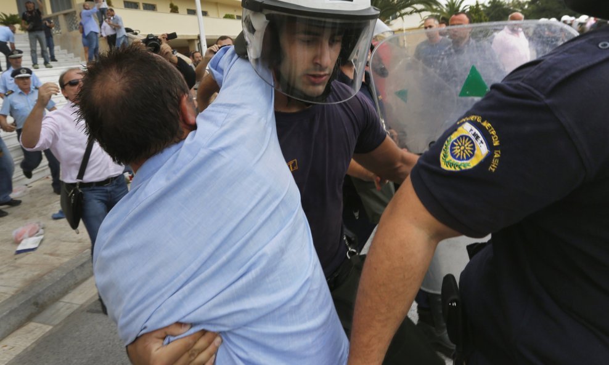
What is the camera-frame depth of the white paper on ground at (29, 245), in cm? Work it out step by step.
Edges: (15, 254), (43, 235)
Actual size parallel to the image plane ≈ 35.6 cm
Size in pixels = √((43 - 15)² + (254 - 235)²) = 34 px
Focal length ≈ 430 px
Depth = focal length × actual size / size in pixels = 430 × 35.6 / 34 = 450.2 cm
